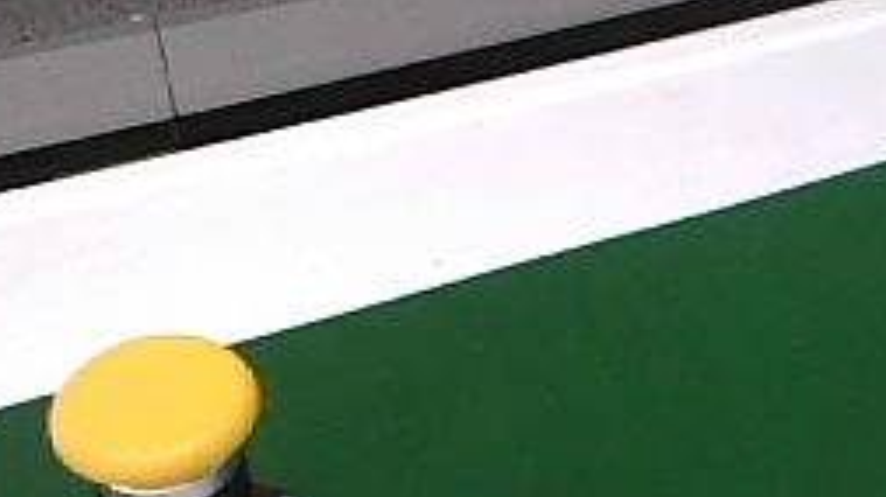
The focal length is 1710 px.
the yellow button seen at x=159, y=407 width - 38 mm.
